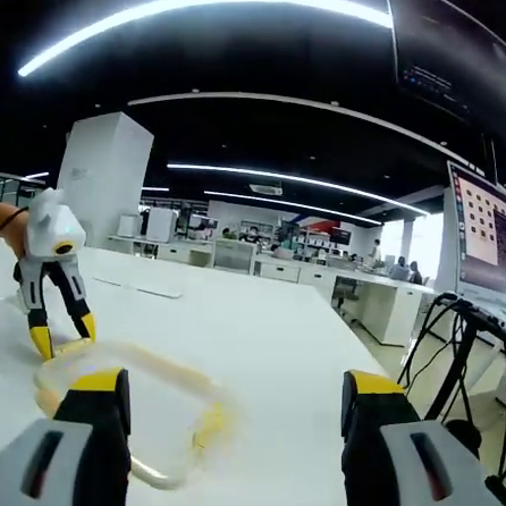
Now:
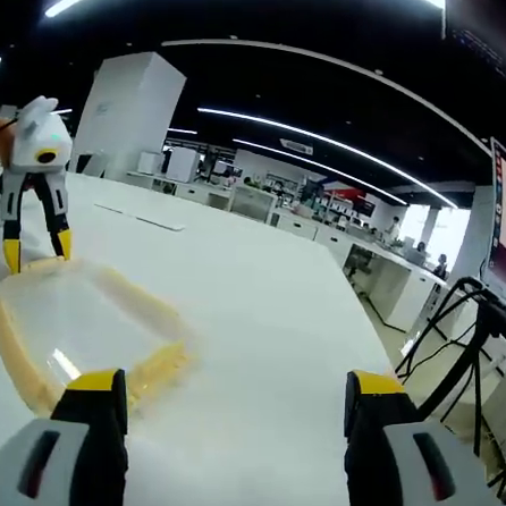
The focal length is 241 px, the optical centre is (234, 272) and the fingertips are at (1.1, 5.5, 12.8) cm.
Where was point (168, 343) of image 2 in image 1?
[206, 404]
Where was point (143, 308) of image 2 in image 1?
[177, 378]
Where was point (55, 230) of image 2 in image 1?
[77, 315]
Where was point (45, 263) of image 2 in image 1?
[74, 346]
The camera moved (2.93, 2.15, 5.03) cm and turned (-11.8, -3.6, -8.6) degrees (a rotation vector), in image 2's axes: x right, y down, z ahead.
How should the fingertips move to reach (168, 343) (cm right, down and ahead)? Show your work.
Same point in image 1: (206, 404)
Lens distortion: noticeable, but triangulation still works here
Without the rotation = (206, 404) rotated by (11.8, 3.6, 8.6) degrees = (209, 341)
Parallax in x = 209 - 168 = 41 px
Pixels from centre = 209 - 234 = -25 px
Depth = (focal length * move right - pixels from centre * move ahead) / parallax = (241 * 2.93 - (-25) * 5.03) / 41 = (706.13 - (-125.75)) / 41 = 831.88 / 41 = 20.3 cm
Right of the camera: about -5.9 cm
Down from the camera: about 6.4 cm
From the fingertips = (right, down, depth) - fingertips = (-5.9, 6.4, 20.3) - (1.1, 5.5, 12.8) = (-7.0, 0.9, 7.5) cm
Between the fingers? no
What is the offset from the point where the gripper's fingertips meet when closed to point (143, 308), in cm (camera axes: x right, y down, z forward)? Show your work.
Same point in image 1: (177, 378)
Lens distortion: noticeable, but triangulation still works here
Without the rotation = (177, 378) rotated by (11.8, 3.6, 8.6) degrees = (185, 314)
Parallax in x = 185 - 143 = 42 px
Pixels from centre = 185 - 234 = -49 px
Depth = (focal length * move right - pixels from centre * move ahead) / parallax = (241 * 2.93 - (-49) * 5.03) / 42 = (706.13 - (-246.47)) / 42 = 952.6 / 42 = 22.7 cm
Right of the camera: about -9.2 cm
Down from the camera: about 3.6 cm
From the fingertips = (right, down, depth) - fingertips = (-9.2, 3.6, 22.7) - (1.1, 5.5, 12.8) = (-10.3, -1.9, 9.9) cm
Between the fingers? no
